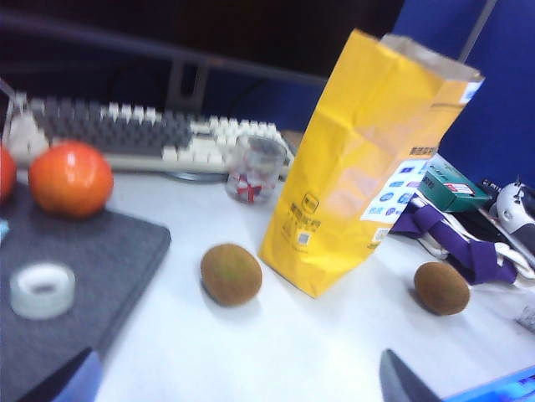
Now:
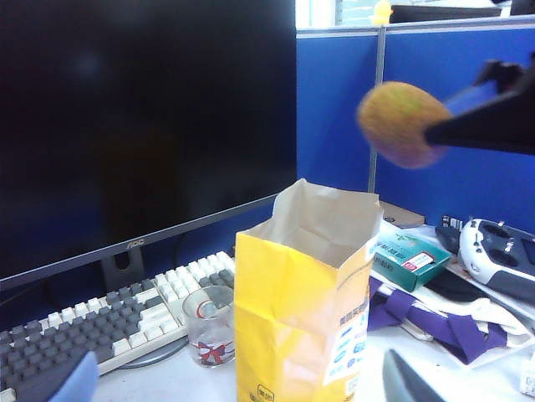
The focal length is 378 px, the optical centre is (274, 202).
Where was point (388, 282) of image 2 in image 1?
[423, 197]
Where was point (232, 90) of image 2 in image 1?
out of view
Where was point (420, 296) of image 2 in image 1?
[448, 218]
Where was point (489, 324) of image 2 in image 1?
[505, 260]
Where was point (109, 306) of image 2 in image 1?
[163, 122]
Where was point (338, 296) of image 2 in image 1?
[426, 116]
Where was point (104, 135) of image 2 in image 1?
out of view
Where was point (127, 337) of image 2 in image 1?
[176, 151]
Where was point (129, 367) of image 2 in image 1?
[171, 176]
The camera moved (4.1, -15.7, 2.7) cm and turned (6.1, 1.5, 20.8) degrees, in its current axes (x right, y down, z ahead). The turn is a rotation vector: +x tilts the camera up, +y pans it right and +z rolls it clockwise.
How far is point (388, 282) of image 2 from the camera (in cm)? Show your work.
Match in image 1: (423, 197)
Lens distortion: small
With the camera's turn undone = (423, 197) rotated by (-6.1, -1.5, -20.8) degrees = (407, 186)
Parallax in y = 186 - 282 = -96 px
Pixels from centre = 186 - 202 = -16 px
Depth = (focal length × move down - pixels from centre × move ahead) / parallax = (378 × (-15.7) - (-16) × 2.7) / (-96) = (-5934.6 - (-43.2)) / (-96) = -5891.4 / (-96) = 61.4 cm
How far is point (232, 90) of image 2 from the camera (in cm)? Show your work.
Match in image 1: out of view, so can't triangulate
Estimated depth ≈ 57.7 cm
